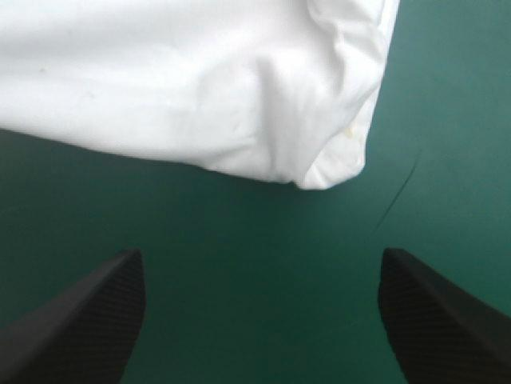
> Is the fingertip distance to the T-shirt at [159, 89] shorter than 0.2 m?
yep
